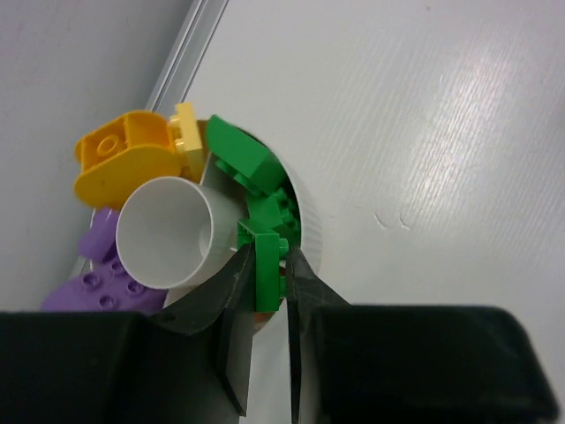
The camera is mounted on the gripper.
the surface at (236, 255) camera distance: 5.3 inches
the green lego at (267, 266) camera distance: 5.2 inches
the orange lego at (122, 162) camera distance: 7.3 inches
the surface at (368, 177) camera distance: 10.9 inches
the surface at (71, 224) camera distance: 14.3 inches
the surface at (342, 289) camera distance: 10.8 inches
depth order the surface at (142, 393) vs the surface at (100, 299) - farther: the surface at (100, 299)
